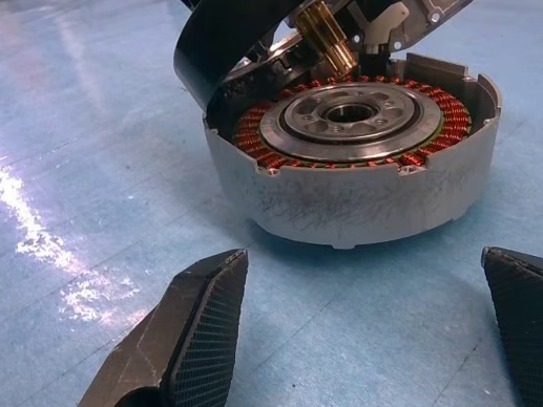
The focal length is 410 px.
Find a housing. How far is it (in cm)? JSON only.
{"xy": [351, 173], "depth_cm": 9.9}
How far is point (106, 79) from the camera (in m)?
0.285
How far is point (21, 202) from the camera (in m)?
0.173
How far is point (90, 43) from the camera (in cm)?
36.1
